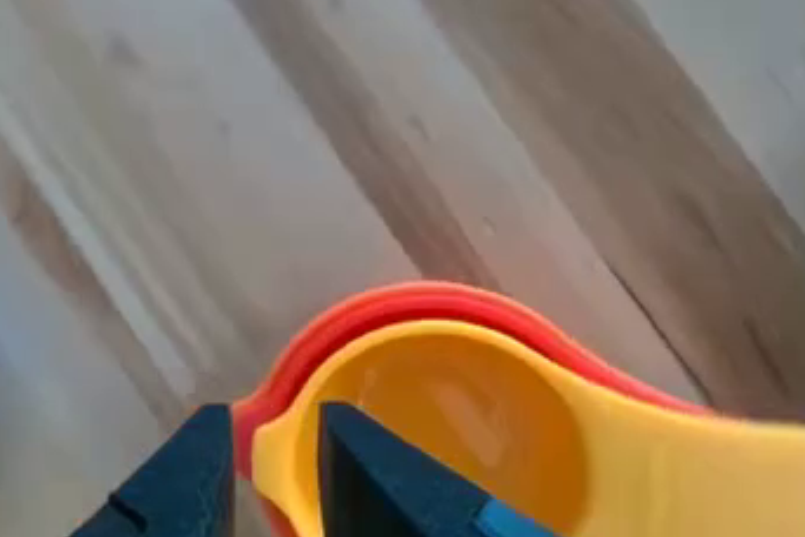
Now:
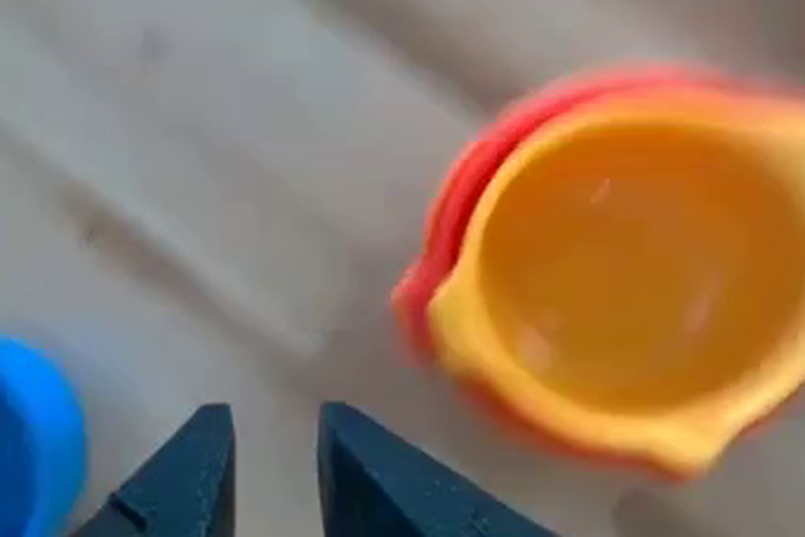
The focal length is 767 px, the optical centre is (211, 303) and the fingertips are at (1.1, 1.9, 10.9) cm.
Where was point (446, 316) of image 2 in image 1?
[262, 448]
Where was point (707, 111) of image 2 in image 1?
[546, 355]
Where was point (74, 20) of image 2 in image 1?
[54, 0]
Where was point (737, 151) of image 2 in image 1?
[558, 396]
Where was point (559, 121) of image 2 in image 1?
[427, 321]
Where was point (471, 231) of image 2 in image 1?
[313, 382]
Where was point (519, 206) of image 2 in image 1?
[368, 368]
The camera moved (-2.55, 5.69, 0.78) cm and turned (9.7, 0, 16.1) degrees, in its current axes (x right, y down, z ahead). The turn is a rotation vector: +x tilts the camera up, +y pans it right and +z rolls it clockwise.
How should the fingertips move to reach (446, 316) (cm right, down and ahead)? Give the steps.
Same point in image 1: (262, 448)
Lens distortion: small
Without the rotation = (262, 448) rotated by (-9.7, 0, -16.1) degrees = (323, 565)
Shift in y = 565 - 316 = 249 px
Pixels from centre = 565 - 303 = 262 px
Depth = (focal length * move down - pixels from centre * move ahead) / shift = (767 * 5.69 - 262 * 0.78) / 249 = (4364.23 - 204.36) / 249 = 4159.87 / 249 = 16.7 cm
Right of the camera = (x - centre x) * depth / focal length = (446 - 211) * 16.7 / 767 = 5.1 cm
Down from the camera = (y - centre y) * depth / focal length = (316 - 303) * 16.7 / 767 = 0.3 cm
From the fingertips = (right, down, depth) - fingertips = (5.1, 0.3, 16.7) - (1.1, 1.9, 10.9) = (4.0, -1.6, 5.8) cm
Between the fingers? no
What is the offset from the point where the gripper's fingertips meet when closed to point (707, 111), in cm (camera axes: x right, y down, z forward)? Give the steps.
Same point in image 1: (546, 355)
Lens distortion: small
Without the rotation = (546, 355) rotated by (-9.7, 0, -16.1) degrees = (571, 389)
Shift in y = 389 - 111 = 278 px
Pixels from centre = 389 - 303 = 86 px
Depth = (focal length * move down - pixels from centre * move ahead) / shift = (767 * 5.69 - 86 * 0.78) / 278 = (4364.23 - 67.08) / 278 = 4297.15 / 278 = 15.5 cm
Right of the camera = (x - centre x) * depth / focal length = (707 - 211) * 15.5 / 767 = 10.0 cm
Down from the camera = (y - centre y) * depth / focal length = (111 - 303) * 15.5 / 767 = -3.9 cm
From the fingertips = (right, down, depth) - fingertips = (10.0, -3.9, 15.5) - (1.1, 1.9, 10.9) = (8.9, -5.8, 4.6) cm
Between the fingers? no
